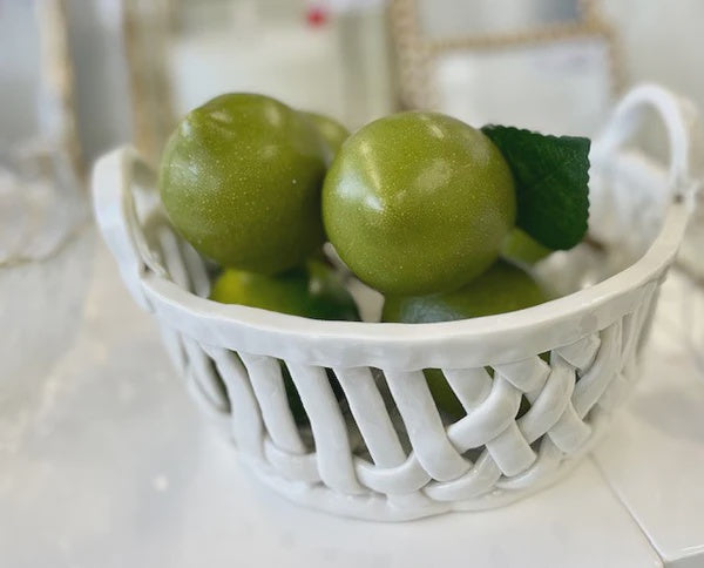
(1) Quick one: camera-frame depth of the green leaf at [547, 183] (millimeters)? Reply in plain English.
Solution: The green leaf at [547, 183] appears at a camera distance of 377 mm.
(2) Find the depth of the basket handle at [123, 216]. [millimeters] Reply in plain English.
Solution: The basket handle at [123, 216] has a depth from the camera of 380 mm.
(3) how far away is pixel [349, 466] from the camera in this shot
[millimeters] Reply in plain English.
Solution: Pixel [349, 466] sits 373 mm from the camera.
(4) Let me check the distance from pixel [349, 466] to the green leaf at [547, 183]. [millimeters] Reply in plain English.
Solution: A straight line from pixel [349, 466] to the green leaf at [547, 183] would be 120 mm long.
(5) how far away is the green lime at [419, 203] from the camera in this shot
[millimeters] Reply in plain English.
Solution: From where the picture was taken, the green lime at [419, 203] is about 347 mm away.
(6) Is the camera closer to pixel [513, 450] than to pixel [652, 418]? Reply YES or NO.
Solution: YES
